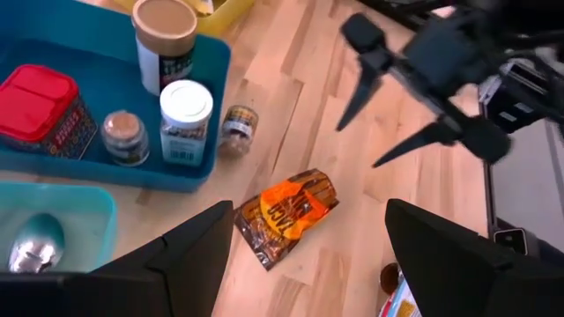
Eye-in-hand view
> Camera's-eye view: which sideways move, right or left, would carry the gripper clear of the white-capped jar?
Options: left | right
right
> Panning which way, left or right, would bring the red tin near 40,111 through the centre of the view before it exits?
Options: left | right
left
